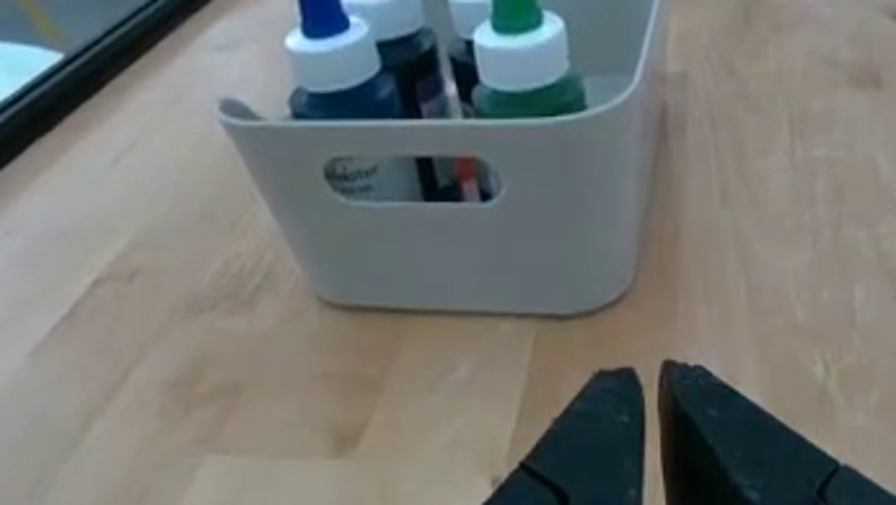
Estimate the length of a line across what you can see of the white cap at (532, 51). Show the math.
Real size ≈ 2.5 cm
Endpoints: (478, 61), (565, 46)
Size in the image = √((565 - 478)² + (61 - 46)²) = 88 px
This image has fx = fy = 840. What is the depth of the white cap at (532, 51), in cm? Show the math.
Distance from the camera = focal length · real size / size in the image = 840 · 2.5 / 88 = 23.9 cm
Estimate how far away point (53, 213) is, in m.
0.390
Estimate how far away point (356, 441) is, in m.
0.256
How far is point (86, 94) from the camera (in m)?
0.495
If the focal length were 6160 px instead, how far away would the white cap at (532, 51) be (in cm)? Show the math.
Distance from the camera = focal length · real size / size in the image = 6160 · 2.5 / 88 = 175.0 cm
